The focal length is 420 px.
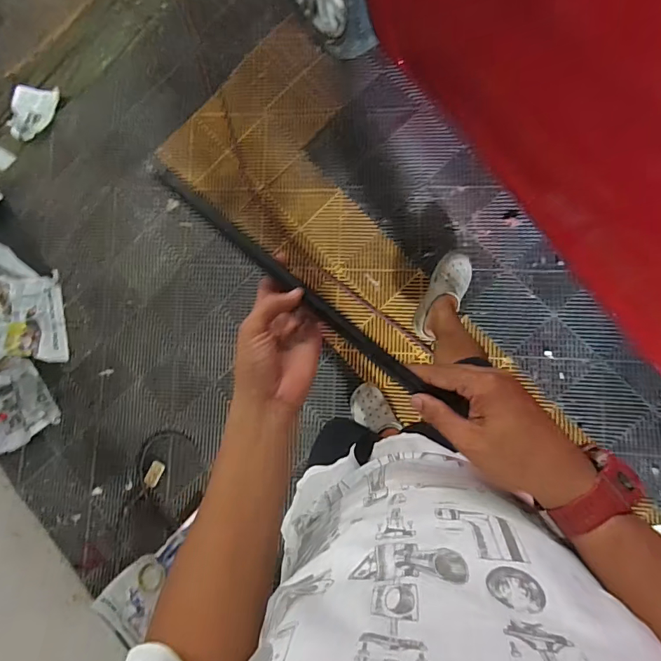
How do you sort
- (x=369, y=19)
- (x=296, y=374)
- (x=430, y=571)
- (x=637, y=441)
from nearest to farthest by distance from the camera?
(x=430, y=571), (x=296, y=374), (x=369, y=19), (x=637, y=441)

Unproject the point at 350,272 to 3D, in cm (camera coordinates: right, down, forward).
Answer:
(6.3, -20.2, 144.3)

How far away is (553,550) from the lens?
0.330 meters

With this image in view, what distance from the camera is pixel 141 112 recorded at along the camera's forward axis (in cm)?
148.3

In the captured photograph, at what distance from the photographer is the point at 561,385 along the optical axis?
4.523ft

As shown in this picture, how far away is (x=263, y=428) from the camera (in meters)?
0.383

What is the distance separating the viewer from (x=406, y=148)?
4.676 ft

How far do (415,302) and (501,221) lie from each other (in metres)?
0.382

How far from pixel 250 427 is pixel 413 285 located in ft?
3.706

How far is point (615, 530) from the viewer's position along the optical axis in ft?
1.066

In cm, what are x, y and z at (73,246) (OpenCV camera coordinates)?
(-95.3, -31.2, 148.0)

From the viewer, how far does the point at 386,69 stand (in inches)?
55.82

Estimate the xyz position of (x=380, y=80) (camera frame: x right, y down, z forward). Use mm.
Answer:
(170, -859, 1420)

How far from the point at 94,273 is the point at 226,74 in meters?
0.876

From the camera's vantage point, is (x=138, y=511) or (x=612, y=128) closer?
(x=612, y=128)

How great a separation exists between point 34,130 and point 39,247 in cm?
45.8

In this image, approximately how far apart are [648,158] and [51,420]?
5.965ft

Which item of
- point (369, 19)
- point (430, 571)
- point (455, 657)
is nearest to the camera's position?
point (455, 657)

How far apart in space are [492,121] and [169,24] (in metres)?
1.256

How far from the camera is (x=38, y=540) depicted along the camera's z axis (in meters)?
1.388

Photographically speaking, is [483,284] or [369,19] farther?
[483,284]

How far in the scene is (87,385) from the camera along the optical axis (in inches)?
57.55

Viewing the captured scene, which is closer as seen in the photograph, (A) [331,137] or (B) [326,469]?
(B) [326,469]
